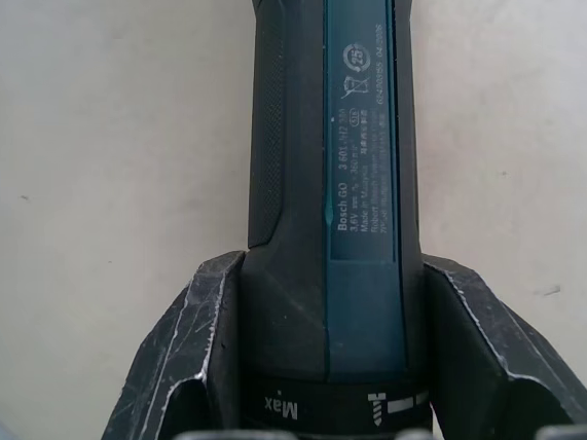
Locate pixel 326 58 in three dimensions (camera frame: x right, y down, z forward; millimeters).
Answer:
(6, -31, 77)

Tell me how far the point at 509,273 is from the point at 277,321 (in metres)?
0.071

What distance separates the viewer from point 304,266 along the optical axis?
7.4cm

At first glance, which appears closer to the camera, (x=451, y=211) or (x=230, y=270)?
(x=230, y=270)

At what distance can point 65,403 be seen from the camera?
114 millimetres

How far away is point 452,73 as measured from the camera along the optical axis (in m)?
0.113

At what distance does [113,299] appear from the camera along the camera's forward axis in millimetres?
115

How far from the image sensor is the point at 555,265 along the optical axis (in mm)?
108

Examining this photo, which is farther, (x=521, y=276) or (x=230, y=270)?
(x=521, y=276)

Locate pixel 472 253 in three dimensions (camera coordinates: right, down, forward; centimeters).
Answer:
(4.9, 0.9, 11.0)

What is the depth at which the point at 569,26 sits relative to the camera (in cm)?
11.1

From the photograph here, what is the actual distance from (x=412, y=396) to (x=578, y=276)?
67 millimetres

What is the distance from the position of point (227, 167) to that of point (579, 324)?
0.104 m

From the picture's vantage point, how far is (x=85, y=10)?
0.122 metres

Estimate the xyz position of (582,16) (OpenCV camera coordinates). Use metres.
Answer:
(0.081, -0.057, 0.111)

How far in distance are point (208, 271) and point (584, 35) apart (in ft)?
0.393

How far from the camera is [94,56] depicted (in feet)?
0.397

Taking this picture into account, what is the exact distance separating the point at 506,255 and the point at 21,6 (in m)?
0.160

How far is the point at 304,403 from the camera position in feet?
0.231

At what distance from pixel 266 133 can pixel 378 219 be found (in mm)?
28

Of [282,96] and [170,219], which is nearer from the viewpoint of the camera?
[282,96]
